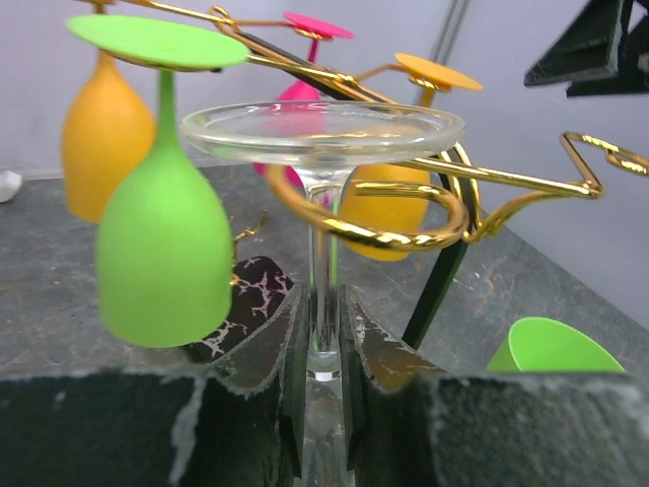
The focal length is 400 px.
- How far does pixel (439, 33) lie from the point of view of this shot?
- 32 in or so.
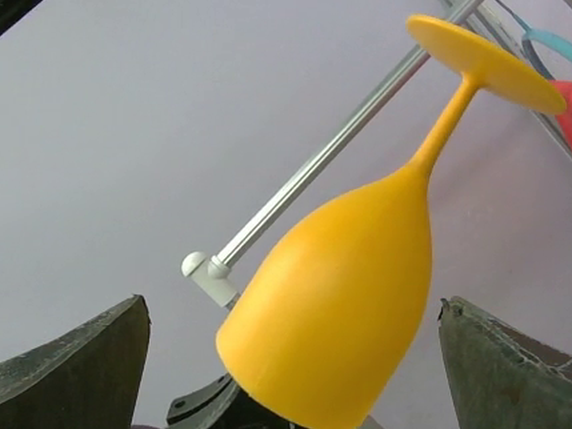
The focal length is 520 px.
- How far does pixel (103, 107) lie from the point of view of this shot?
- 28 in or so.
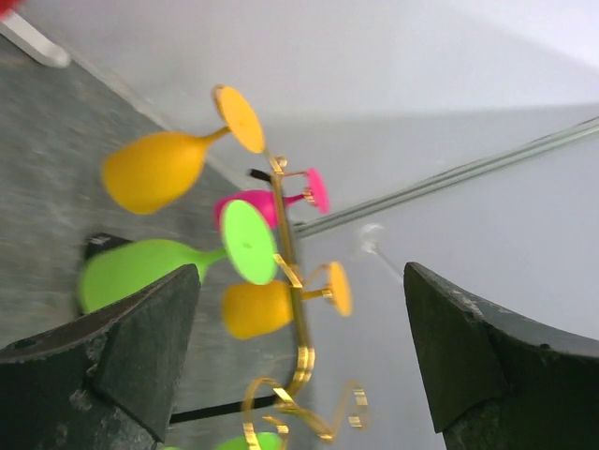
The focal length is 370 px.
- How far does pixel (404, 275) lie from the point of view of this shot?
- 6 in or so.
